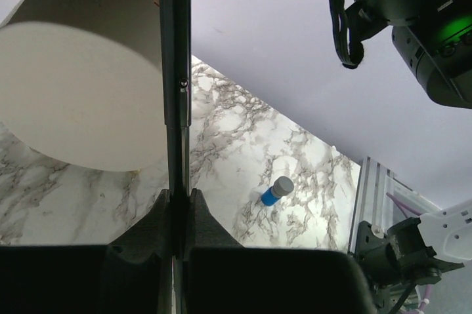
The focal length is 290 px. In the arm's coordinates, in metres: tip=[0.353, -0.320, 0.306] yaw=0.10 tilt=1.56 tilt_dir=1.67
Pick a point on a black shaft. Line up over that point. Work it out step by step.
Black shaft: pixel (176, 98)
Going straight down, the gripper lands at: (119, 311)
Offset right in the image ≈ -0.022 m, after correcting for the viewing angle (in raw pixels, the point is right of the landing spot)
Offset up in the image ≈ -0.006 m, after correcting for the viewing angle (in raw pixels, the point is above the landing spot)
Image right, in the arm's axes = (cos(yaw), sin(yaw)) = (cos(0.10), sin(0.10)) = (0.995, 0.100)
Image up, in the arm's axes = (-sin(yaw), cos(yaw)) = (-0.100, 0.995)
Move = offset right · image right + offset up · image up = -0.022 · (0.995, 0.100) + (-0.006) · (-0.100, 0.995) = (-0.021, -0.008) m
New position = tip + move = (0.353, -0.320) + (-0.021, -0.008) = (0.332, -0.328) m
Distance to move = √((-0.021)² + (-0.008)²) = 0.022 m
Already lined up (within 0.02 m)? 0.022 ≥ 0.02, so no
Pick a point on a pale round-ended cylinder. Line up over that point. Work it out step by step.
Pale round-ended cylinder: pixel (73, 98)
Going straight down, the gripper lands at: (119, 311)
Offset right in the image ≈ -0.102 m
Offset up in the image ≈ 0.178 m
Image right, in the arm's axes = (cos(yaw), sin(yaw)) = (cos(0.10), sin(0.10)) = (0.995, 0.100)
Image up, in the arm's axes = (-sin(yaw), cos(yaw)) = (-0.100, 0.995)
Move = offset right · image right + offset up · image up = -0.102 · (0.995, 0.100) + 0.178 · (-0.100, 0.995) = (-0.119, 0.167) m
New position = tip + move = (0.353, -0.320) + (-0.119, 0.167) = (0.234, -0.153) m
Distance to move = √((-0.119)² + 0.167²) = 0.205 m
Already lined up (within 0.02 m)? 0.205 ≥ 0.02, so no
